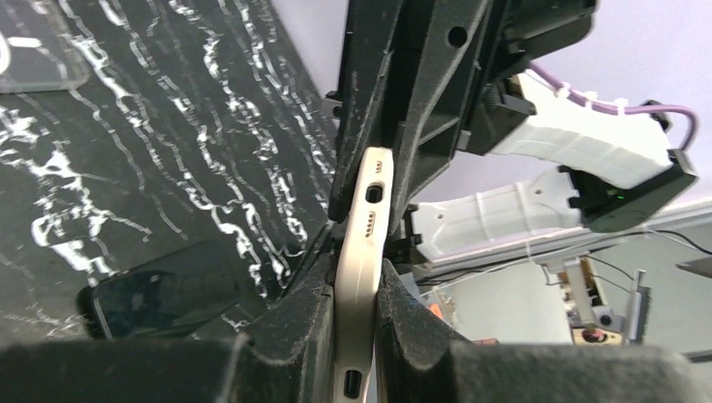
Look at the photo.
Give me the depth of the surface at (704, 108). [inches]
25.9
Need depth of the surface at (398, 76) from the camera. [inches]
6.8
Okay, the surface at (477, 225) versus the surface at (529, 139): which one's closer to the camera?
surface at (529, 139)
How far away from the viewer does the surface at (153, 26) sit (inches)?
17.5
Tell me how far it is between the surface at (398, 76) and the surface at (683, 158). [inches]
14.2
Of the two, the surface at (683, 158) and the surface at (384, 306), which one is farther back?
surface at (683, 158)
need distance the surface at (529, 139) to the surface at (153, 26)
[inches]
15.6
